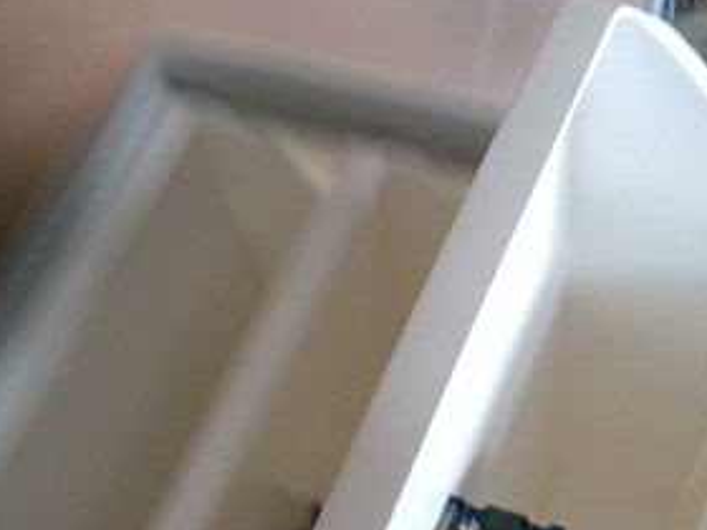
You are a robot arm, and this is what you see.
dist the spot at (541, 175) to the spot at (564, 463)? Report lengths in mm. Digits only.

153

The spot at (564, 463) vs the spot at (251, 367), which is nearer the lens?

spot at (251, 367)

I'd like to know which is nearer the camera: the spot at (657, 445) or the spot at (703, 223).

spot at (703, 223)

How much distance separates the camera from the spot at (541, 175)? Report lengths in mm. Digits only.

188

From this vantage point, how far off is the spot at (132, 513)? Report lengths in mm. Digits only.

318

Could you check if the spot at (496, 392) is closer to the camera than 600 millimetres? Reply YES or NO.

YES

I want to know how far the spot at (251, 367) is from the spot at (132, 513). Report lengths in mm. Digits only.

95

